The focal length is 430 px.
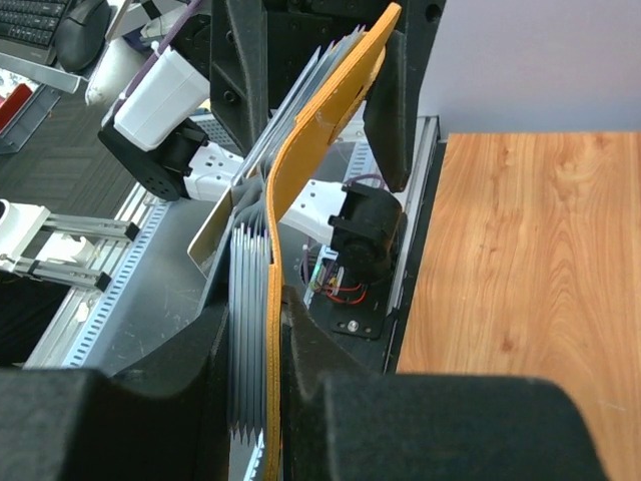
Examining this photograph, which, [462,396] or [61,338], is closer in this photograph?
[462,396]

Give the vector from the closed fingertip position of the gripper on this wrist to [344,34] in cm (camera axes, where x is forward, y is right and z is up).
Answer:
(6.0, 3.1, 11.8)

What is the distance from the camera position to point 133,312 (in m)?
0.687

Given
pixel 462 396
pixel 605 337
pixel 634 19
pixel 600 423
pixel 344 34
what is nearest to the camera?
pixel 462 396

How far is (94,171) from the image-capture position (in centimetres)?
242.7

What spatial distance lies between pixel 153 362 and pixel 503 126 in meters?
0.746

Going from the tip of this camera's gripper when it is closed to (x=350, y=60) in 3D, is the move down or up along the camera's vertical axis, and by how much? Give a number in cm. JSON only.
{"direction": "up", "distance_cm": 7.5}

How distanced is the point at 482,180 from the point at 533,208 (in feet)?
0.270

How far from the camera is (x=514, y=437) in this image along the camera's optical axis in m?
0.032

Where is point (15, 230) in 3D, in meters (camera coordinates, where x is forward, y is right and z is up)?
(0.826, -0.628, 0.019)

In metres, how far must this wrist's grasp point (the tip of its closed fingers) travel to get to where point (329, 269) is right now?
0.483

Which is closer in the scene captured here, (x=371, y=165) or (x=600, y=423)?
(x=600, y=423)

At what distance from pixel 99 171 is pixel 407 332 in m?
2.381

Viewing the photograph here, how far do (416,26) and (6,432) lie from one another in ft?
0.672

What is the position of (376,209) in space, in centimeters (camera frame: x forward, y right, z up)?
(50.1, 6.2, 3.5)

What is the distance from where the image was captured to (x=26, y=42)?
21.19 inches

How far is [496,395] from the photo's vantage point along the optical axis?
1.35 inches

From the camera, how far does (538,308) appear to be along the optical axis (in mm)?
528

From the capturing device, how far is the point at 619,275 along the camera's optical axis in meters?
0.526

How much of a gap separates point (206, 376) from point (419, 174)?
652 millimetres

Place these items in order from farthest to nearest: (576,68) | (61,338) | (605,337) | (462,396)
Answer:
(61,338) > (576,68) > (605,337) > (462,396)

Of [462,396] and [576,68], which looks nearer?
[462,396]

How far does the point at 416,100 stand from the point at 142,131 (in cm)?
34.7

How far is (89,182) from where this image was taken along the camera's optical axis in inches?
93.60

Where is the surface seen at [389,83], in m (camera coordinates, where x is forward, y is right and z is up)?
(0.201, 0.031, 0.072)

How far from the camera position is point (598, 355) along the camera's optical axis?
1.591ft

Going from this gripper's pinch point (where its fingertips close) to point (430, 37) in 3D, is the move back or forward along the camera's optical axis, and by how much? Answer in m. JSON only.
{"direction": "forward", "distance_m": 0.047}
